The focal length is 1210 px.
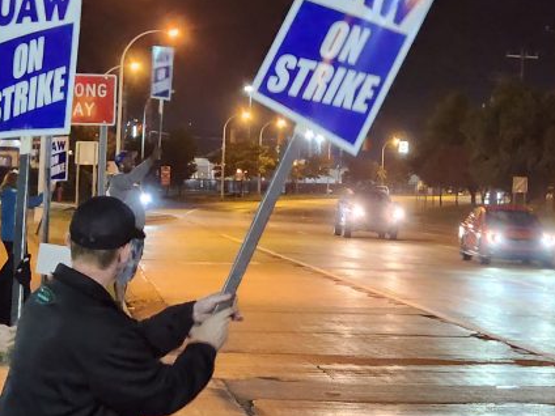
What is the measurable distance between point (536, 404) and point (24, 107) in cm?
536

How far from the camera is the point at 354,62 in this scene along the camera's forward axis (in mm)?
3919

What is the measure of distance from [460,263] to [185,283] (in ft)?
32.4

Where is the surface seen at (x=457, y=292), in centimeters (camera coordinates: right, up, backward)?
(314, -147, -2109)

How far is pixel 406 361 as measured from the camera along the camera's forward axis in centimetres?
1263

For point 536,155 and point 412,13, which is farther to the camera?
point 536,155

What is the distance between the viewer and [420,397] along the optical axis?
10.6 metres

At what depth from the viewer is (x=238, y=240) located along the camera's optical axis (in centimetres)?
3819

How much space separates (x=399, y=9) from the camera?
389 cm

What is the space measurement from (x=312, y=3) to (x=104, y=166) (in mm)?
12375

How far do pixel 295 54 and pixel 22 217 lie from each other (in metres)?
3.44

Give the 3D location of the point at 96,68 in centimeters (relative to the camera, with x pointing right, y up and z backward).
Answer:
(-851, 654, -5656)

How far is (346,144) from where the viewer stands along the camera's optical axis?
13.1 ft

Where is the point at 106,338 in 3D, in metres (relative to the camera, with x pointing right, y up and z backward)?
(-0.46, -0.35, -3.25)

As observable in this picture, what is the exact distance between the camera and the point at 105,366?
3.24 meters

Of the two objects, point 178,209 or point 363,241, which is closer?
point 363,241

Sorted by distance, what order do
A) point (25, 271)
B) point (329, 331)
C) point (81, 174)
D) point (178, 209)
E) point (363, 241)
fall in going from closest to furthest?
point (25, 271), point (329, 331), point (363, 241), point (81, 174), point (178, 209)

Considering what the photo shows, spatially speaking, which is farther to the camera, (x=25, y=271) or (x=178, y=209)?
(x=178, y=209)

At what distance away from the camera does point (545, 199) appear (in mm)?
73546

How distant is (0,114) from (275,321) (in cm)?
888

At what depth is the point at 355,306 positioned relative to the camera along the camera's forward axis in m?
18.0

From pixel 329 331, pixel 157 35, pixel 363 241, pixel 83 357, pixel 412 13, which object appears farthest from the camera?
pixel 157 35

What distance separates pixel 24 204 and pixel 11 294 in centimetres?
180
